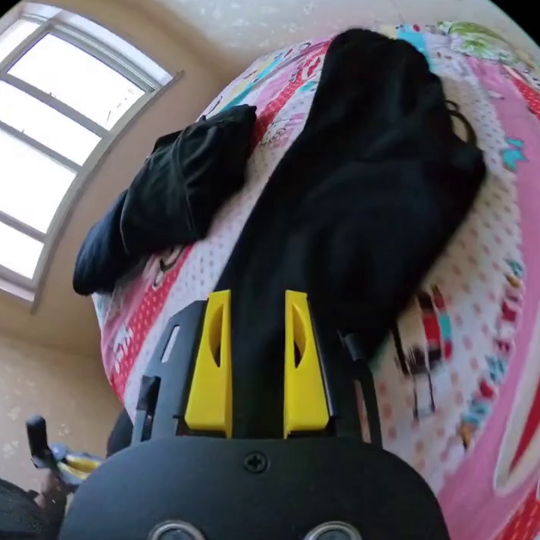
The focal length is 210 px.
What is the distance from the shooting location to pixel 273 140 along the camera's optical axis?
340mm

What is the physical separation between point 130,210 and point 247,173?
238mm

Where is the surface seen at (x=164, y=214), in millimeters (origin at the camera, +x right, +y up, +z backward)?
(-180, 100, -336)

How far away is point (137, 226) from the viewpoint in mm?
360

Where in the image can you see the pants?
(360,185)

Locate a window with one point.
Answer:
[21,156]

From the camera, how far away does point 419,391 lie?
113 millimetres

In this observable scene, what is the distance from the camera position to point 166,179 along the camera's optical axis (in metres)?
0.338

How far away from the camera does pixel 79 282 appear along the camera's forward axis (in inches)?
17.04

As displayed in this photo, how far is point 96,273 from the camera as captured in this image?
41.8cm

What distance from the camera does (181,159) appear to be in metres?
0.329

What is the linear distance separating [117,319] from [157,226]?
0.742 feet

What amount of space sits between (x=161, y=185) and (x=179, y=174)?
46 mm

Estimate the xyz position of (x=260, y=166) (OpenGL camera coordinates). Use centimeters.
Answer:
(-1.4, 16.6, -32.2)

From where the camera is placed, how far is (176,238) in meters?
0.346

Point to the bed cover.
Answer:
(535, 307)

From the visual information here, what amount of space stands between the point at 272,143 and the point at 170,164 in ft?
0.614
